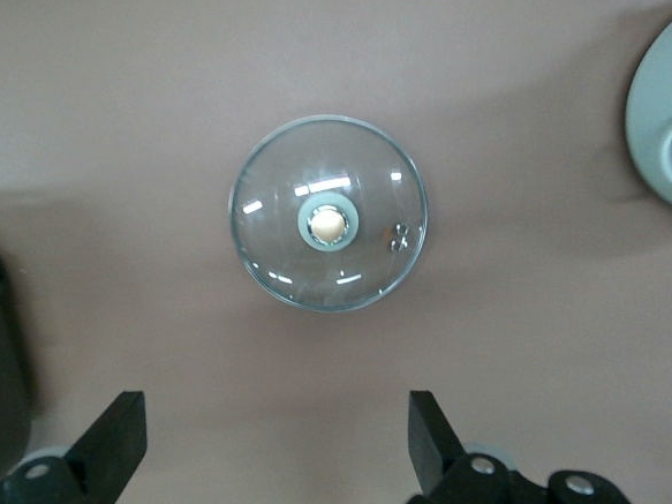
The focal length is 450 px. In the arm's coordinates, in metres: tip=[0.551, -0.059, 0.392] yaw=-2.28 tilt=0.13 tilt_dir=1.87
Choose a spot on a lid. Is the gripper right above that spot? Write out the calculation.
Lid: pixel (327, 203)
Spot straight below the gripper: (318, 228)
Error right in the picture ≈ 0.010 m
Error up in the picture ≈ 0.023 m
Picture right, in the arm's axes = (cos(yaw), sin(yaw)) = (cos(-2.28), sin(-2.28)) = (-0.651, -0.759)
Picture up, in the arm's axes = (-sin(yaw), cos(yaw)) = (0.759, -0.651)
Move = error right × picture right + error up × picture up = 0.010 × (-0.651, -0.759) + 0.023 × (0.759, -0.651) = (0.011, -0.023) m
Goal = tip + move = (0.551, -0.059) + (0.011, -0.023) = (0.562, -0.082) m
Distance to move = √(0.011² + (-0.023)²) = 0.025 m
Lined up (within 0.02 m)? 0.025 ≥ 0.02, so no
